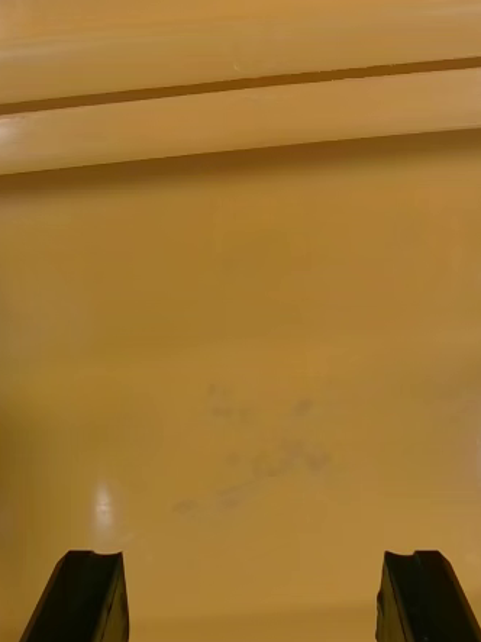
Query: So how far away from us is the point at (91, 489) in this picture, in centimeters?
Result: approx. 26.5 cm
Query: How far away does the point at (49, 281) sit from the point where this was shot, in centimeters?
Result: approx. 22.9 cm
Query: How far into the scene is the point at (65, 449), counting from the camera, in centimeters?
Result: approx. 25.7 cm
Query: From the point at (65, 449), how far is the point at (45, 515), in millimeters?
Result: approx. 37 mm
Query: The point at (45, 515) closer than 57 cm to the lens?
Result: yes
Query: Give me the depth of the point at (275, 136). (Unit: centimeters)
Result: approx. 14.7 cm
